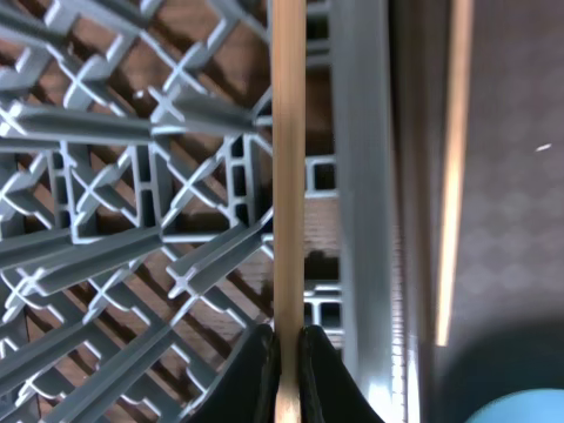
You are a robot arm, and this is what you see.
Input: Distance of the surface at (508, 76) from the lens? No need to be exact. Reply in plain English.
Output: Around 7 in.
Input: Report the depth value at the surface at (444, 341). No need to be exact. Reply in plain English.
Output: Looks like 7 in.
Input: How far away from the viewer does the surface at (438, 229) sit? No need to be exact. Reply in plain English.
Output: Approximately 7 in.
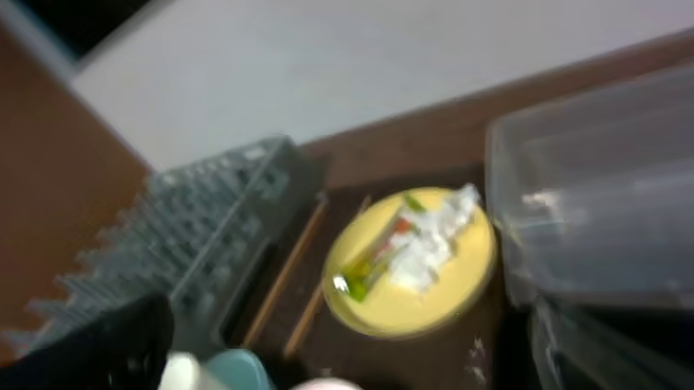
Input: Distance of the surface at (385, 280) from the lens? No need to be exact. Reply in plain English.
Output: Around 15 in.
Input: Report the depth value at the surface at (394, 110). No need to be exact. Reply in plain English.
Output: Looks like 26 in.
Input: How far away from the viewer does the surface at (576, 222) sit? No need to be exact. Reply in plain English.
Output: Approximately 9 in.
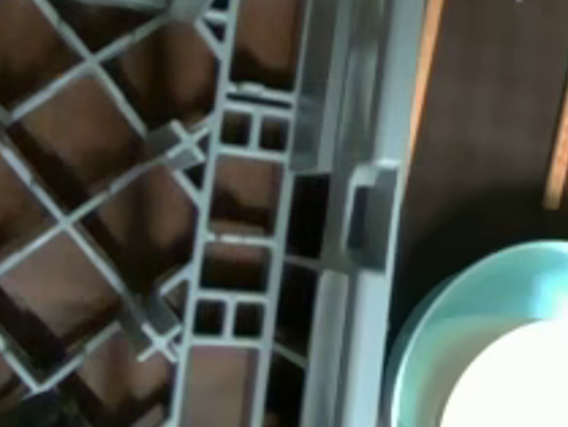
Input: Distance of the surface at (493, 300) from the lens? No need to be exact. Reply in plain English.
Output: Around 12 in.
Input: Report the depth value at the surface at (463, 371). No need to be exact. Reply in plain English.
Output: Looks like 11 in.
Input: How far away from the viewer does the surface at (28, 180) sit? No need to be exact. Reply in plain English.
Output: Approximately 13 in.
